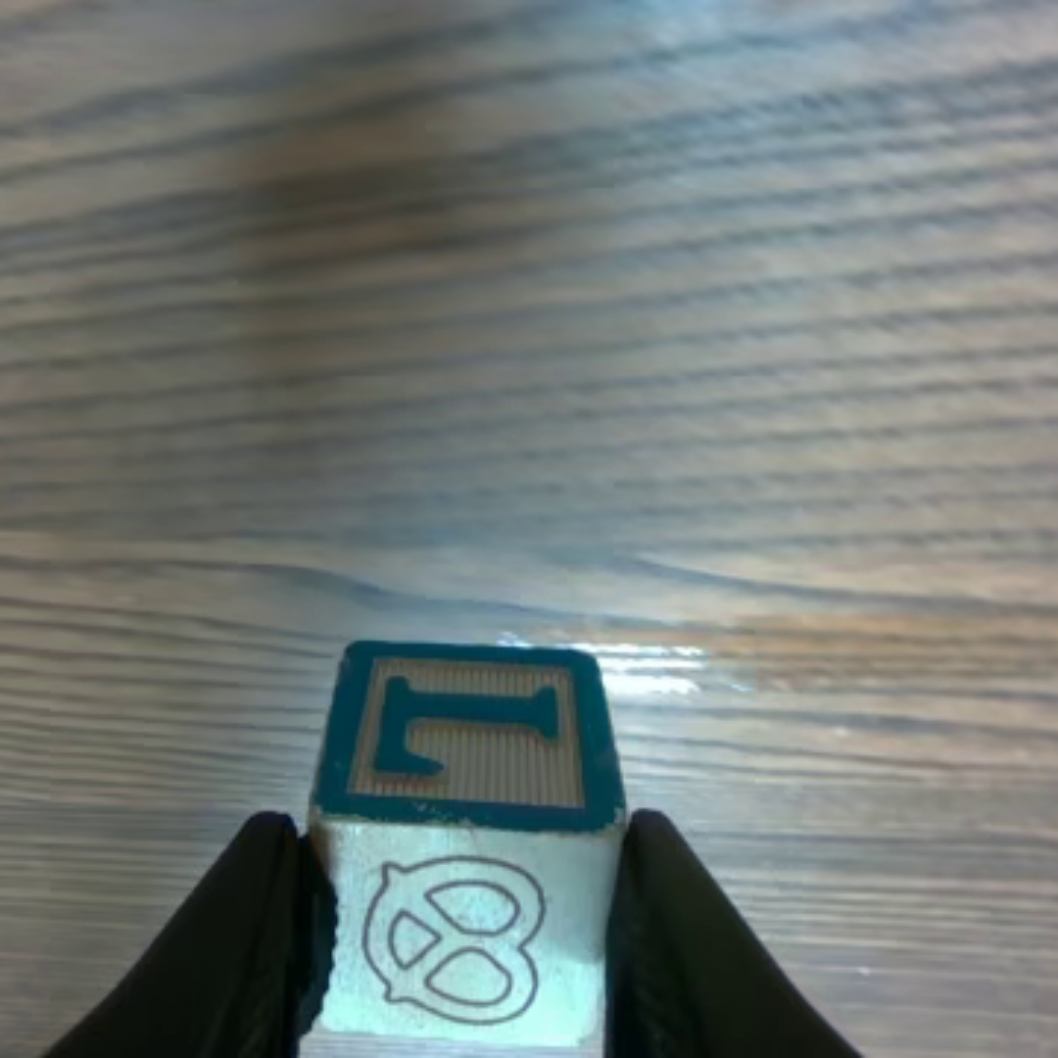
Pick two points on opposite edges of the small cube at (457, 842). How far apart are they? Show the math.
True size ≈ 2.8 cm
Opposite edges: (311, 835), (617, 851)
Size in the image = √((617 - 311)² + (851 - 835)²) = 306 px
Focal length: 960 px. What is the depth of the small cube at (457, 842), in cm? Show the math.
Distance from the camera = focal length × true size / size in the image = 960 × 2.8 / 306 = 8.8 cm
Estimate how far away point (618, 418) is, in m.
0.18
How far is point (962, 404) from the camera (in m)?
0.18
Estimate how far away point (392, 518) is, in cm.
19.6
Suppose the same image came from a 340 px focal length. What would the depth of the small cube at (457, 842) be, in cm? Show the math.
Distance from the camera = focal length × true size / size in the image = 340 × 2.8 / 306 = 3.1 cm
